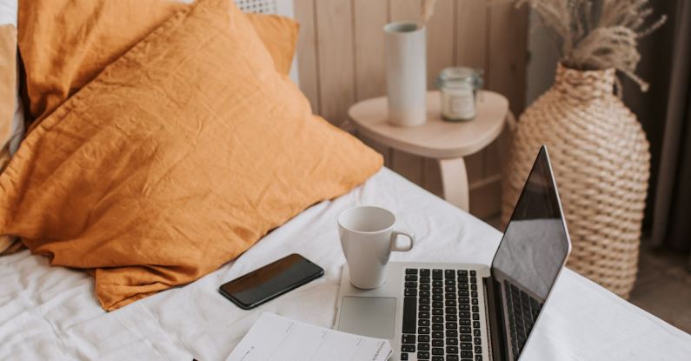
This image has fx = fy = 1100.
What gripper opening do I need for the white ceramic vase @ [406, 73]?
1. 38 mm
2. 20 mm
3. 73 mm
3. 73 mm
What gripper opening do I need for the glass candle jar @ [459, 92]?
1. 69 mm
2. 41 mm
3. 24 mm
1. 69 mm
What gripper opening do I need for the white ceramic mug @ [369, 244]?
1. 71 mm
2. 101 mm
2. 101 mm
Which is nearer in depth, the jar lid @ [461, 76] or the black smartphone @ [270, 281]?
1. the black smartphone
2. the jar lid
1. the black smartphone
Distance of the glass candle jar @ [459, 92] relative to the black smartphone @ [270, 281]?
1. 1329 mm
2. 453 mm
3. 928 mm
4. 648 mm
4. 648 mm
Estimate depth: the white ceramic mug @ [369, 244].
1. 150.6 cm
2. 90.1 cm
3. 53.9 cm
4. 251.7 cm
1. 150.6 cm
